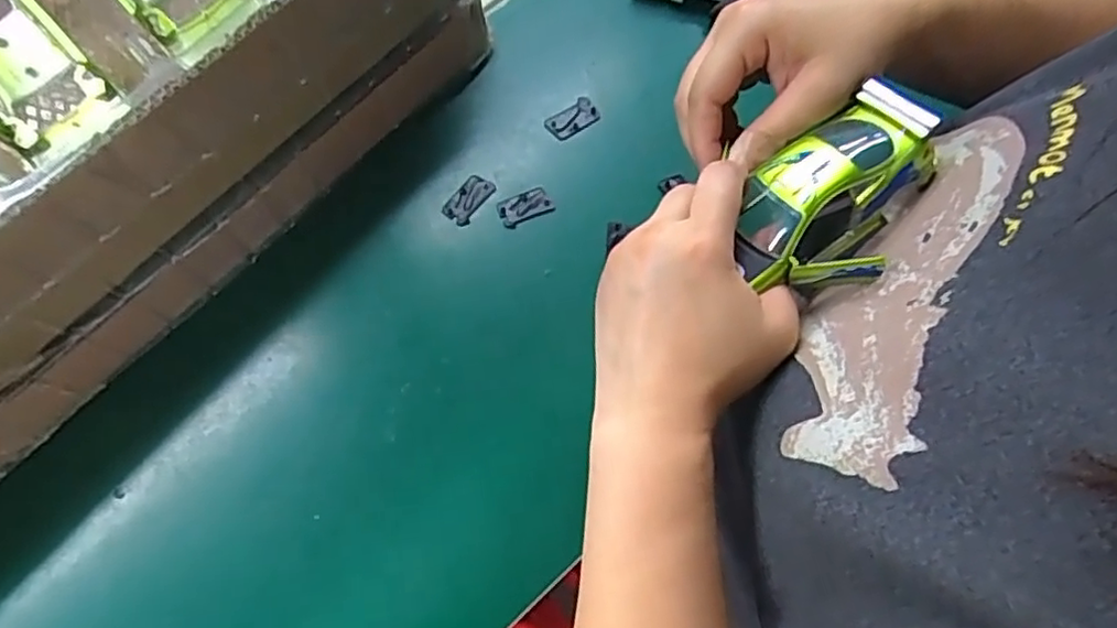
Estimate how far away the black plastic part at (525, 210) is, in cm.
45.2
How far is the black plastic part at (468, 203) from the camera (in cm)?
45.1
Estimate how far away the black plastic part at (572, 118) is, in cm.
46.7
